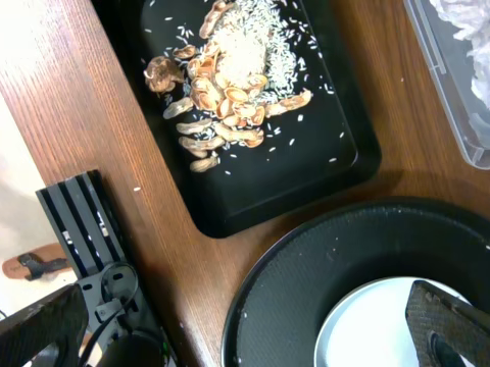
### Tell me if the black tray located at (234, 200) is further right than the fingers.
No

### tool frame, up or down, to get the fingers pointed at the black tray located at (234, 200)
Down

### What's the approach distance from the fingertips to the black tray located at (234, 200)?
0.239 m

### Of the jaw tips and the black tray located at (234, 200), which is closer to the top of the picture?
The black tray located at (234, 200)

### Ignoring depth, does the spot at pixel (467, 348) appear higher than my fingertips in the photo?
No

